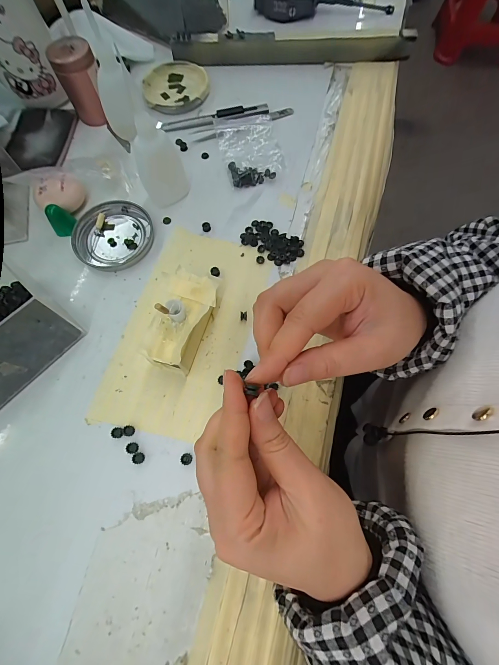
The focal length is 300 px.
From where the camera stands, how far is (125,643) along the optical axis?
19.6 centimetres

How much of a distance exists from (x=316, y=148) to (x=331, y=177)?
5.0 cm

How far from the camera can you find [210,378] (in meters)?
0.258

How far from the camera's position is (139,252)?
304 millimetres

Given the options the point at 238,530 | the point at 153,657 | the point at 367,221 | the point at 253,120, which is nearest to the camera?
the point at 238,530

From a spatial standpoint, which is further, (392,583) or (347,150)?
(347,150)

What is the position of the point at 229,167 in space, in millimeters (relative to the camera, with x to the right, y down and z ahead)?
(-23, -181, 337)

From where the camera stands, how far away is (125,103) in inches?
12.91

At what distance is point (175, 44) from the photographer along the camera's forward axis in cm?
38.1

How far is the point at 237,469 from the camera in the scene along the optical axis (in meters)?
0.141

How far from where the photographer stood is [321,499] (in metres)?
0.147

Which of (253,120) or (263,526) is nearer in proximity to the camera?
(263,526)

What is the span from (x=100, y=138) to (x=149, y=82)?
9.8 centimetres

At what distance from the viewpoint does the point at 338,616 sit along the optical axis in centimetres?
13.8

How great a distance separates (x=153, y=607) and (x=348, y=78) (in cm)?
57.0

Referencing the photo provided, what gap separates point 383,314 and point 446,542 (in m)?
0.128

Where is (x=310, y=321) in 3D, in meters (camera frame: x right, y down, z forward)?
(0.033, -0.006, 0.160)

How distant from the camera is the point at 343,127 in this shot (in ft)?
1.122

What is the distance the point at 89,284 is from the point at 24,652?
0.282m

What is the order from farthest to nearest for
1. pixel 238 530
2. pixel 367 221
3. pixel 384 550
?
pixel 367 221 > pixel 384 550 > pixel 238 530

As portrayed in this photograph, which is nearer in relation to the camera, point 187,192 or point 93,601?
point 93,601

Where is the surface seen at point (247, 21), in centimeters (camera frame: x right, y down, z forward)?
(-0.3, -46.4, 46.2)
